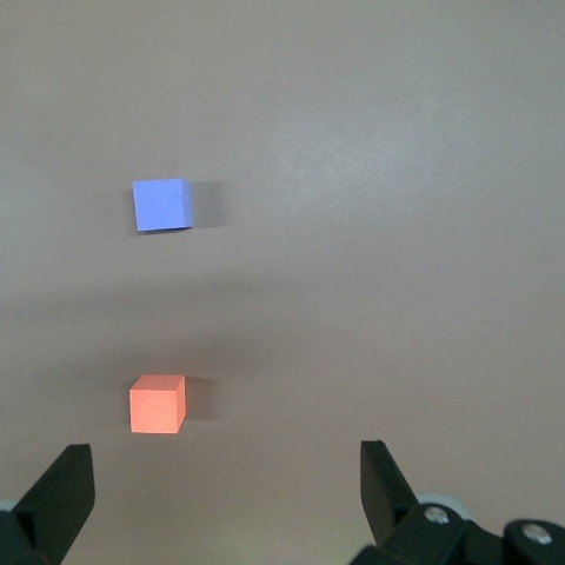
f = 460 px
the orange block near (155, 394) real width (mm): 73
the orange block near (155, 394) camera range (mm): 594
